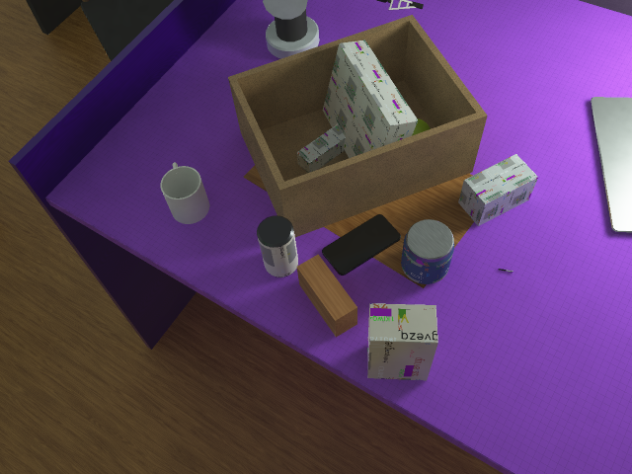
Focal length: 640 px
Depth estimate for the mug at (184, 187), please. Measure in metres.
approximately 1.30 meters

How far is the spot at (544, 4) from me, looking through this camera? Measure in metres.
approximately 1.55 meters

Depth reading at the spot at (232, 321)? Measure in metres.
approximately 2.12 meters

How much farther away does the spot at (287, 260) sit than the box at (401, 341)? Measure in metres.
approximately 0.21 meters

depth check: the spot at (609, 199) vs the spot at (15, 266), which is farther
the spot at (15, 266)

